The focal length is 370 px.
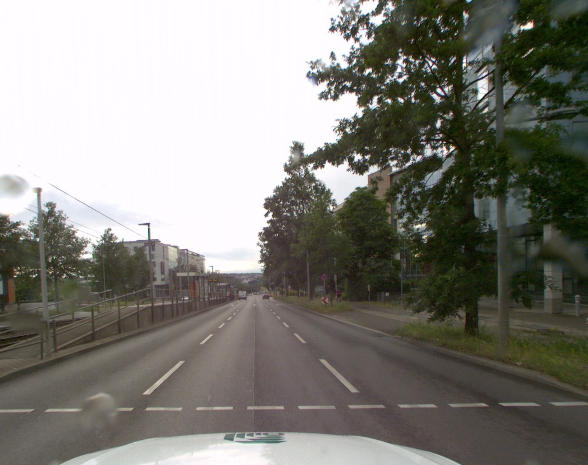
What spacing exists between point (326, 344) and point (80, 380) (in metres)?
6.95

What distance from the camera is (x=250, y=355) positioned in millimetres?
9031

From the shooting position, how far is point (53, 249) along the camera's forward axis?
41.5 metres

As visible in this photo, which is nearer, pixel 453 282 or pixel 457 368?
pixel 457 368

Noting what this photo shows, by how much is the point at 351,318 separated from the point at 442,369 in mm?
14346

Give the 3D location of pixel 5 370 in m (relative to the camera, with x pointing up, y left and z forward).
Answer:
(-2.71, 5.87, 6.59)

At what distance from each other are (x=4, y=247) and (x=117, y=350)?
32.8m

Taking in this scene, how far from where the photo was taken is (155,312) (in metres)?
18.9

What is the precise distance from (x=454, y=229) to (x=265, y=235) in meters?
29.4

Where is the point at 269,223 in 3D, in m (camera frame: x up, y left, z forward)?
(0.90, 3.04, 44.06)

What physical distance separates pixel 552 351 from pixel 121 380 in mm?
8518

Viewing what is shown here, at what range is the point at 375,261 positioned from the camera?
43201 millimetres

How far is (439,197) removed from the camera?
1183 centimetres

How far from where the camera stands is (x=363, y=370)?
23.8 feet

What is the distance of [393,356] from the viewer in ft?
29.7

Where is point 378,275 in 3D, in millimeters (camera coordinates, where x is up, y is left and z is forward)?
(-4835, -9186, 42761)

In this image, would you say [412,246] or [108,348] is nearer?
[108,348]

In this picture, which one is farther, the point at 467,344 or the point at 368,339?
the point at 368,339

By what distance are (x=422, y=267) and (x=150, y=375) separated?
27.6 ft

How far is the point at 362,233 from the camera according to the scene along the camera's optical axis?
4470 cm

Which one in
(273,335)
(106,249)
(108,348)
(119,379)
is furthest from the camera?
(106,249)

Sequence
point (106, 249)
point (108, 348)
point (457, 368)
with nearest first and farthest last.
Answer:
point (457, 368), point (108, 348), point (106, 249)

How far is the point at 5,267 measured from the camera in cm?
3285
